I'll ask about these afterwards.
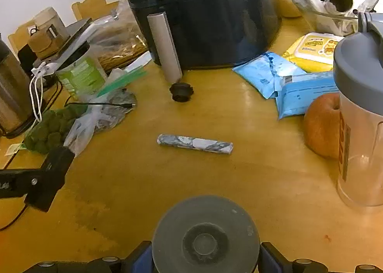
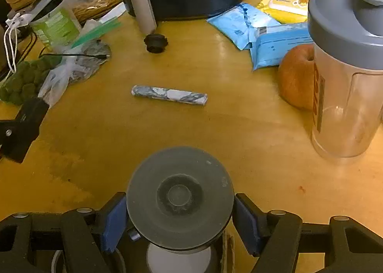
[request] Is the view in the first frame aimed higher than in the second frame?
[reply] yes
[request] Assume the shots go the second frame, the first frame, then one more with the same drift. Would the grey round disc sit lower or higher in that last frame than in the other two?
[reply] lower
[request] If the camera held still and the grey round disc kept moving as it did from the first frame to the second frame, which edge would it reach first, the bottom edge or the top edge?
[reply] the top edge
